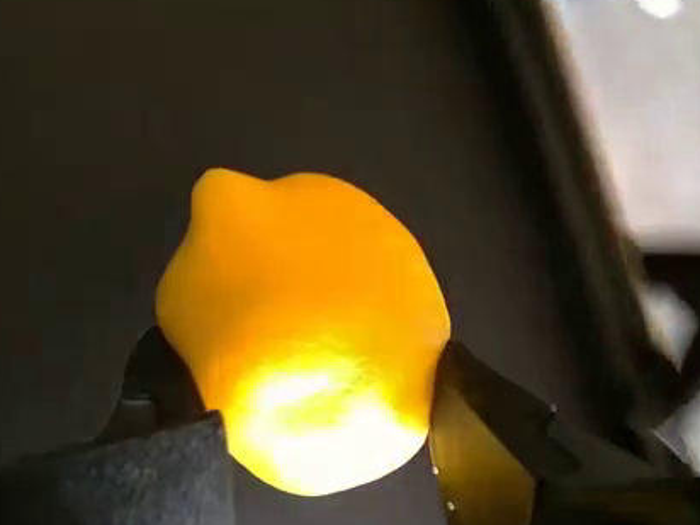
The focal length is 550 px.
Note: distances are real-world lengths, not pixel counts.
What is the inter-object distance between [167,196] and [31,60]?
0.203 ft

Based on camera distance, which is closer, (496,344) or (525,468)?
(525,468)

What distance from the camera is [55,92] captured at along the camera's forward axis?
0.575 feet

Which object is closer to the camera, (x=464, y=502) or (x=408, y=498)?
(x=464, y=502)

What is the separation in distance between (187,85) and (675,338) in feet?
0.656

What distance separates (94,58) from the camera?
0.179m

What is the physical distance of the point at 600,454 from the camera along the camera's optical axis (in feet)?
0.215

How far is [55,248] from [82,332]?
29mm

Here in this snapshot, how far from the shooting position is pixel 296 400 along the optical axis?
0.289 feet

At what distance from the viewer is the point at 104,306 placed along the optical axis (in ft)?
0.587

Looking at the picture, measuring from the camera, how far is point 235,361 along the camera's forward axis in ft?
0.282

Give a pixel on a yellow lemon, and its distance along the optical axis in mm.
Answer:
(301,374), 87 mm

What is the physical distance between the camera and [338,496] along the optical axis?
202 millimetres

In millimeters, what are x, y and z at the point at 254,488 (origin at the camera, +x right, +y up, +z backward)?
(-34, -81, -193)

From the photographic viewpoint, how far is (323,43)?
0.200 meters

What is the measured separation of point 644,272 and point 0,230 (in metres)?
0.232

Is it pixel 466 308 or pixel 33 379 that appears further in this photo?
pixel 466 308

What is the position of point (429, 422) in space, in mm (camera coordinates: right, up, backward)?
(14, -29, -100)
